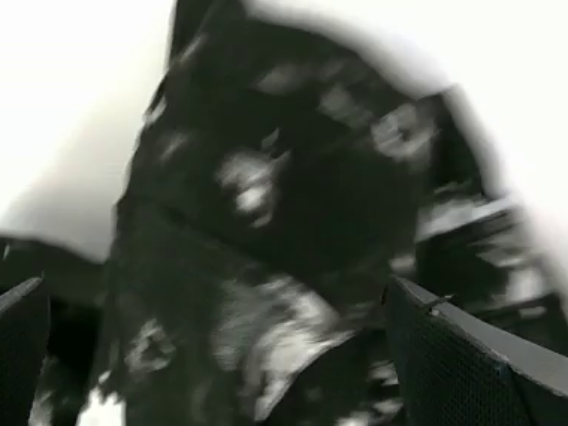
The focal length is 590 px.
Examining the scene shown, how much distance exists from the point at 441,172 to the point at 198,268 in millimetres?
141

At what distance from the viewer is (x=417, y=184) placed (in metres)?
0.293

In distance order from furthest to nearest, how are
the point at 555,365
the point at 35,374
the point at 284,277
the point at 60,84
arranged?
1. the point at 60,84
2. the point at 284,277
3. the point at 35,374
4. the point at 555,365

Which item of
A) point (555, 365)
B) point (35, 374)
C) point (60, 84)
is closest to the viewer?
point (555, 365)

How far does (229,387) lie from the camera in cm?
26.4

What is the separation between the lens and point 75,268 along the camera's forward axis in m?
0.335

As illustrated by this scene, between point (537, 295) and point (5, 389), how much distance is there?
0.265 metres

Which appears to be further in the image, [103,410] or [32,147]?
[32,147]

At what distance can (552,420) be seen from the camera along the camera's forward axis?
0.257 ft

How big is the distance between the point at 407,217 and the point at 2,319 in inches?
8.19

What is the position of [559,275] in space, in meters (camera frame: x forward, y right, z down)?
(0.317, 0.141, 0.032)

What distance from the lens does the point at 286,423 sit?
0.272 metres

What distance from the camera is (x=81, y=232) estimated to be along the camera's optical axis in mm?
390

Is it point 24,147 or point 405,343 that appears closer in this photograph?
point 405,343

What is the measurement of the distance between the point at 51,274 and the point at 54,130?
123 millimetres

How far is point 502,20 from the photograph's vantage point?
33.7cm

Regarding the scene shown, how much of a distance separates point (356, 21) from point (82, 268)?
0.723ft

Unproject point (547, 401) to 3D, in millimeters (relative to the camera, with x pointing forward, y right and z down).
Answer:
(80, 34, 25)

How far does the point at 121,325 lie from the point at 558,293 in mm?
224

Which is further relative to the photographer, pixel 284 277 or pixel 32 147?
pixel 32 147

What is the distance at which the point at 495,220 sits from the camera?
31.8 cm

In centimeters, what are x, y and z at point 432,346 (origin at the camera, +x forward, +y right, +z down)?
(11.9, 2.9, 2.6)

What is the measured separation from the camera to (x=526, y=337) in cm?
29.7
